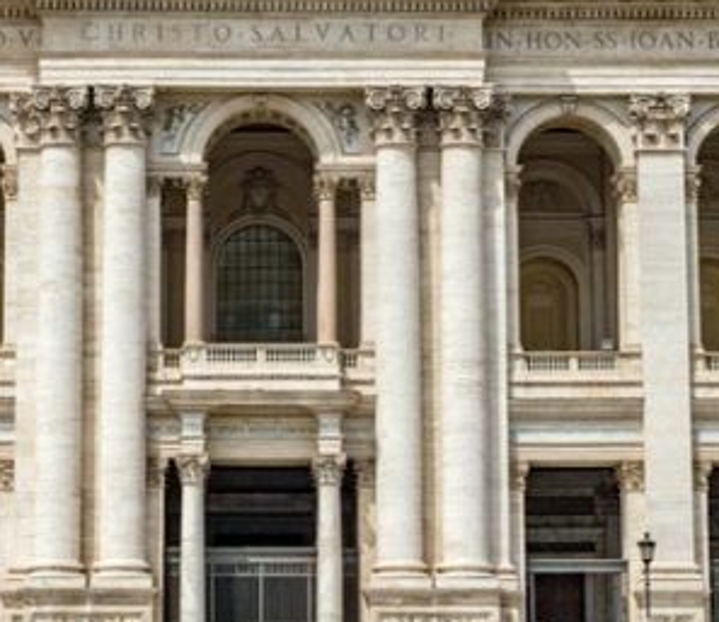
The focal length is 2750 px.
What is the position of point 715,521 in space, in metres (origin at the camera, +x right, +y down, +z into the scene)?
(8.81, 5.21, 68.85)

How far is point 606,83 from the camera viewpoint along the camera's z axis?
65725 millimetres

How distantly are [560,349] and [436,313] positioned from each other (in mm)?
6229

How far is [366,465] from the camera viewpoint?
211 feet

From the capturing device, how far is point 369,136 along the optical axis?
64940mm

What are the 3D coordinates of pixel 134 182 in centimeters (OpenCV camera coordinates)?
(-526, -299, 6409)

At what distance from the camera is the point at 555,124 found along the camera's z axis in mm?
66534

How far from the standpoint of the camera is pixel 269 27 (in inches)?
2549

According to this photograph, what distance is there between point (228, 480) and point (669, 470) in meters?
10.4

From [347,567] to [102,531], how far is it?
6158 mm

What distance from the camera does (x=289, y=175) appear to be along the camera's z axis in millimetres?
69650

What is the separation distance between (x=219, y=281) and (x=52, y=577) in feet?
33.1

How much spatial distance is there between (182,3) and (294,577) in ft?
45.0

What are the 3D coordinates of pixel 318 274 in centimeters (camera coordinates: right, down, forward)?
(-100, -88, 6672)

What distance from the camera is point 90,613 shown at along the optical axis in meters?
62.5

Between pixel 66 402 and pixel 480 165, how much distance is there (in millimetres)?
11181

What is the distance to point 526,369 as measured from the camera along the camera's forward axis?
65373mm

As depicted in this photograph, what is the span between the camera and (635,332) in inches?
2571
